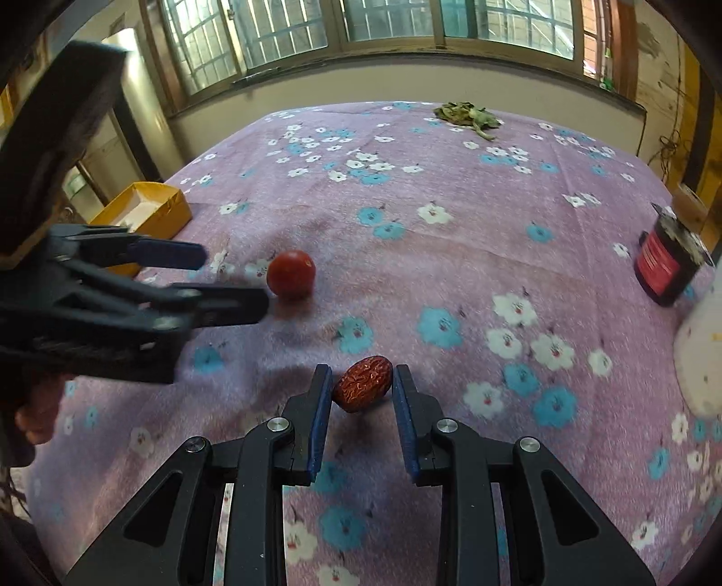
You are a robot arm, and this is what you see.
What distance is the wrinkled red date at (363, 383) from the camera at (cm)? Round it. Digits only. 11
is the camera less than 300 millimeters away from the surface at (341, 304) yes
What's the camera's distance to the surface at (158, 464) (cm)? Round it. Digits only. 11
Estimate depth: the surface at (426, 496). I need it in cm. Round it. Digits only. 10
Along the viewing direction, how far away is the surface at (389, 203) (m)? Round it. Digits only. 0.22
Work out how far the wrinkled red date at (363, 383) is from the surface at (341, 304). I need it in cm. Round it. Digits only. 6
